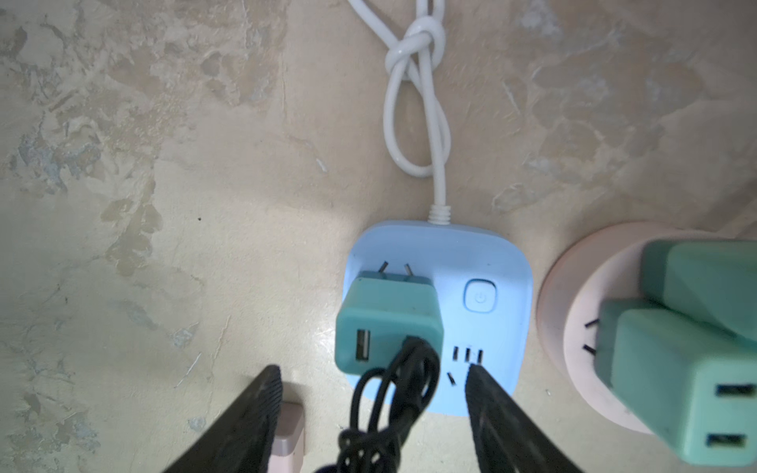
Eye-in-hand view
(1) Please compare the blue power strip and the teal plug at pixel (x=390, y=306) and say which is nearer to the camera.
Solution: the teal plug
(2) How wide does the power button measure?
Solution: 1.5 cm
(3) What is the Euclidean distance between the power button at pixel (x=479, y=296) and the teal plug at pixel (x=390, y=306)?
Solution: 5.8 cm
